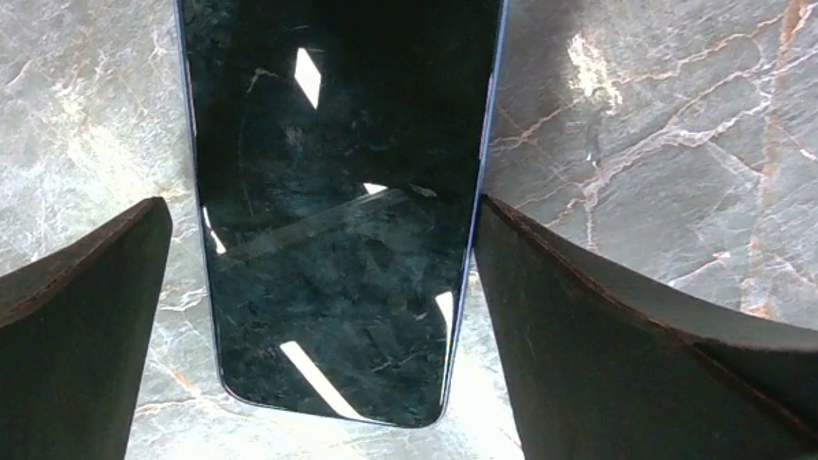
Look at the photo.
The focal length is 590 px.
1. In the approach direction, what's the distance between the fingertips and the phone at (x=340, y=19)? Round it. Write numbers in words.
Two centimetres
